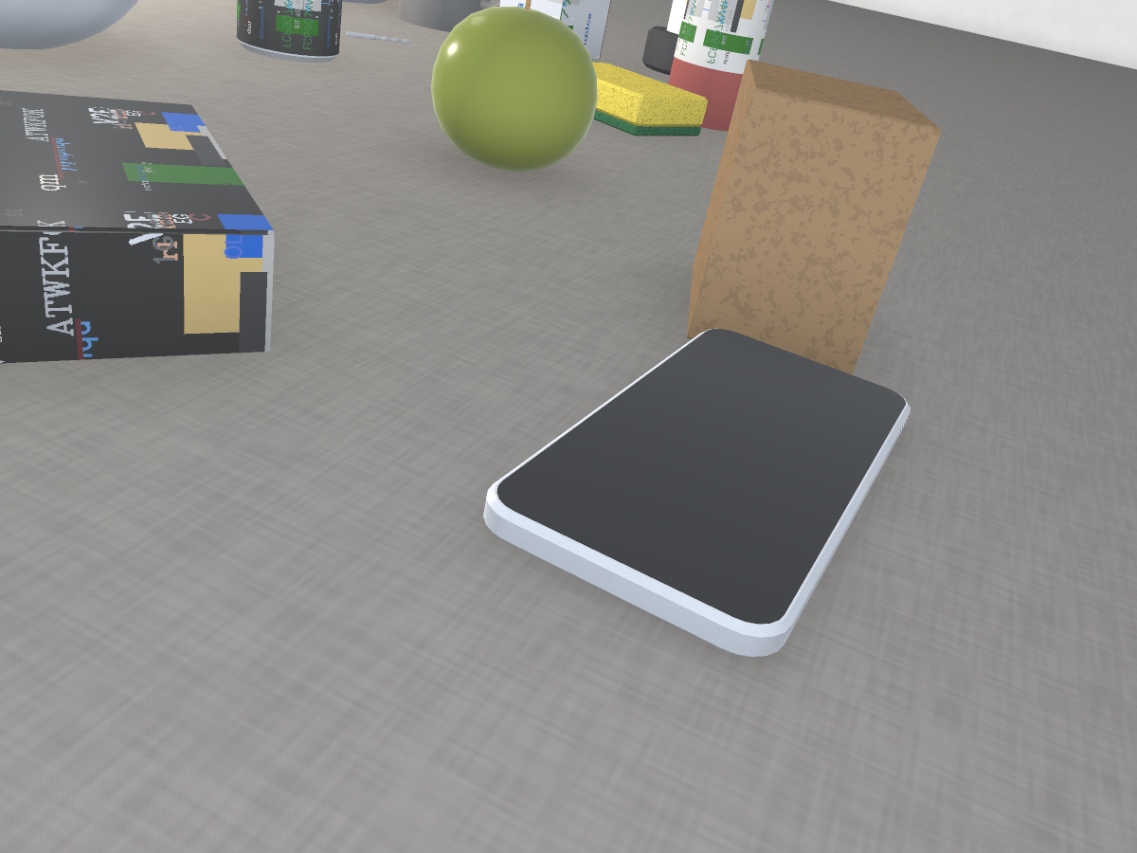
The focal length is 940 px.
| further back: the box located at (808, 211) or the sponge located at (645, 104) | sponge |
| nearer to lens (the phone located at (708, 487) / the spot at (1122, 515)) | phone located at (708, 487) |
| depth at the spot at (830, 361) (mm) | 319 |
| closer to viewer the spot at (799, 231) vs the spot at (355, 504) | spot at (355, 504) |
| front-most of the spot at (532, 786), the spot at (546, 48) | spot at (532, 786) |
